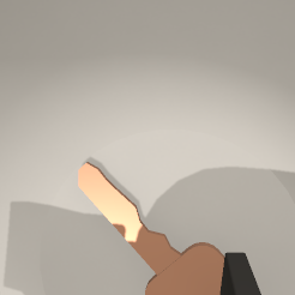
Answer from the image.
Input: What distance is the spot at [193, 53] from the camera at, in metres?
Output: 0.153 metres
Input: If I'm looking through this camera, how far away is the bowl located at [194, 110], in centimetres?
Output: 16.0 centimetres
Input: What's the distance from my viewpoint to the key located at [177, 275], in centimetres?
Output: 16.1 centimetres
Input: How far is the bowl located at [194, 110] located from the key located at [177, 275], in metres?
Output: 0.040 metres
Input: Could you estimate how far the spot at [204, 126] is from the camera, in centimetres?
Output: 16.1 centimetres
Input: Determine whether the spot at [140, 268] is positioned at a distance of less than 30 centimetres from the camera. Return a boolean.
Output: true
